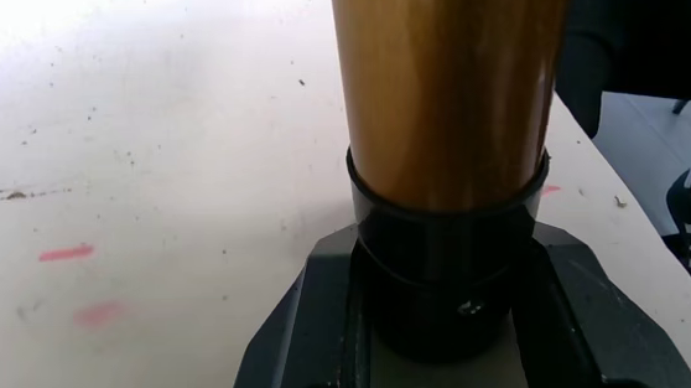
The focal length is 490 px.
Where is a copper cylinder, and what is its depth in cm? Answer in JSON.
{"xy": [448, 138], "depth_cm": 5.8}
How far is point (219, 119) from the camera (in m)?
0.15
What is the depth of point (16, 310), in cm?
10.4
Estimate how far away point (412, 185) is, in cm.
6.3
